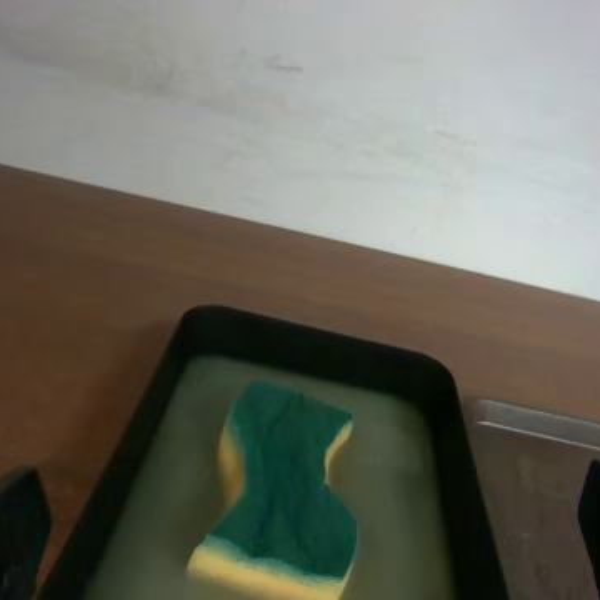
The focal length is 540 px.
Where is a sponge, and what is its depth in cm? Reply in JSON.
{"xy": [277, 550], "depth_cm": 23.8}
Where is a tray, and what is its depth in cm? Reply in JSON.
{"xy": [407, 484], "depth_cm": 32.8}
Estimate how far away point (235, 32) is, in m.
0.54
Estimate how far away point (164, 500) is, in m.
0.28
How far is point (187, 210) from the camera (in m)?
0.61
